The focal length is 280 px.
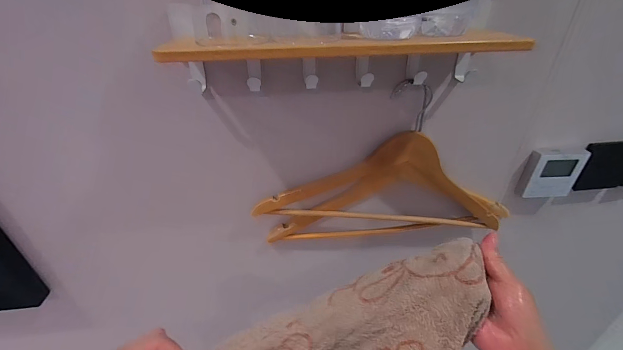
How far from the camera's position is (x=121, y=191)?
0.543 metres

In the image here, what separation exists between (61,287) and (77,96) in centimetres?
34.5

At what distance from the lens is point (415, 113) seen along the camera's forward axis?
1.311 ft

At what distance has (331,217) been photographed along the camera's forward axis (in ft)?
1.614

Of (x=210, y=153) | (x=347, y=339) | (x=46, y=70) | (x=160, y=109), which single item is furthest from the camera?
(x=210, y=153)

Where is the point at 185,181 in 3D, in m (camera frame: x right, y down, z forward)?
(-0.292, 0.015, 0.661)

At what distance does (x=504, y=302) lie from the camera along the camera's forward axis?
28.9 cm

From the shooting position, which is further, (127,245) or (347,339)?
(127,245)

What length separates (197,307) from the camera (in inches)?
27.03

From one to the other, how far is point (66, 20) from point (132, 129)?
0.615ft

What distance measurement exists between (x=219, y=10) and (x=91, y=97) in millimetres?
303

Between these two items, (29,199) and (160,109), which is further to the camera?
(160,109)

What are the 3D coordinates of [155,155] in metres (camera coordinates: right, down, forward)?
(-0.325, -0.041, 0.593)

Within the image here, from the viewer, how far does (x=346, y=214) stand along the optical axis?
494 millimetres

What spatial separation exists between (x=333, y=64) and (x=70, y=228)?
1.692ft

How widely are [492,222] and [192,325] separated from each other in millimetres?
682

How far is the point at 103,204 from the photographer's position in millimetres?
518

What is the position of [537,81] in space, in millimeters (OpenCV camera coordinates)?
(325, -135, 409)

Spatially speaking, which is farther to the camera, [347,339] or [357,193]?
[357,193]

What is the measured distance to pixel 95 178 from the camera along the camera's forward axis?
0.491 m

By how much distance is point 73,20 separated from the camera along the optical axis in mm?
435

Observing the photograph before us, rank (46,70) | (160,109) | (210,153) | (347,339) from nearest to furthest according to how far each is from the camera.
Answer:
(347,339) → (46,70) → (160,109) → (210,153)

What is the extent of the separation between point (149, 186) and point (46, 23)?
1.008ft
